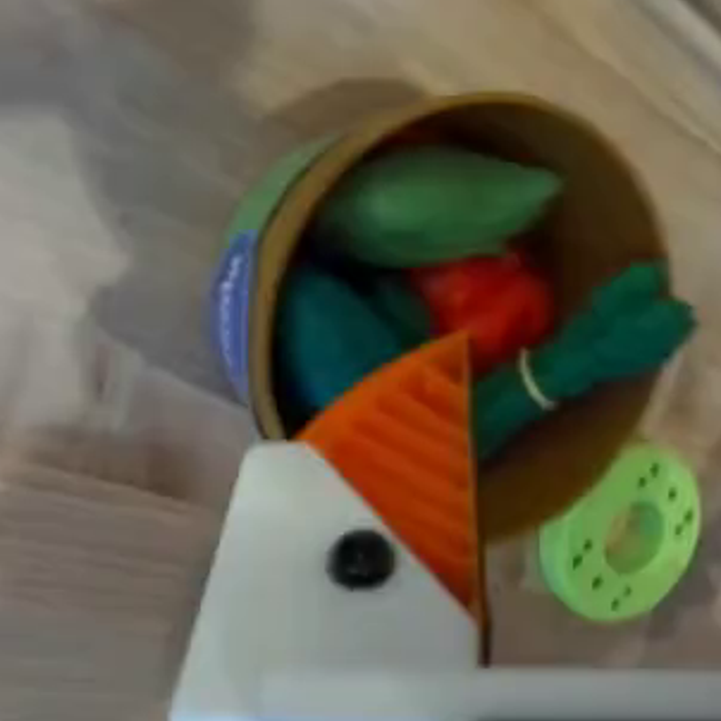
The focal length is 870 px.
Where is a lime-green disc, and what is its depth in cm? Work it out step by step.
Position in the image: (617, 545)
Edges: (564, 600), (693, 475)
Size in the image = √((693 - 564)² + (600 - 475)²) = 180 px
Actual size ≈ 8.8 cm
Depth = focal length · actual size / size in the image = 870 · 8.8 / 180 = 42.5 cm
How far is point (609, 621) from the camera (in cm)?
44.5
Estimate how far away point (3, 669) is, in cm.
29.9
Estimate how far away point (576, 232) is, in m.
0.30
